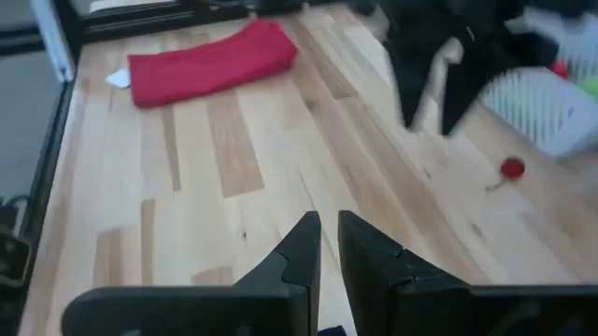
forward end effector travel left to the white basket at column 548, row 108	25 cm.
in-plane offset from the gripper axis to the white basket at column 548, row 108	Right: 27 cm; up: 0 cm.
